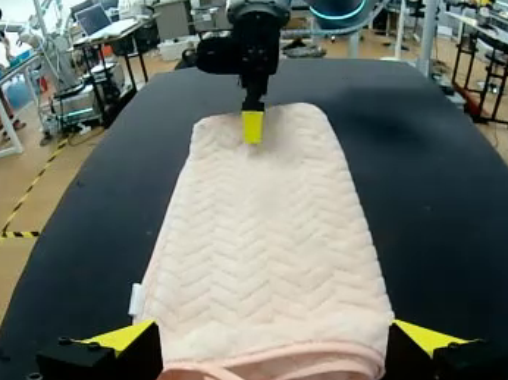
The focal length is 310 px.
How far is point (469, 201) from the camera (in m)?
0.33
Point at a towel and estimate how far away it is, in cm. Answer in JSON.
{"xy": [265, 295], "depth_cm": 24.1}
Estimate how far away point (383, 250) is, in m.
0.29
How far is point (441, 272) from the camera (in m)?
0.26
